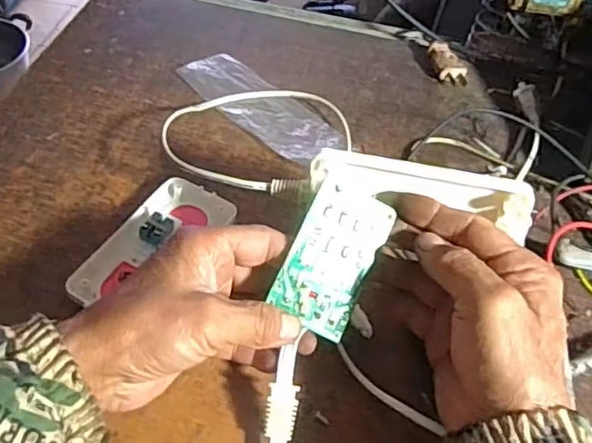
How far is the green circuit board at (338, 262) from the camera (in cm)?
35.0
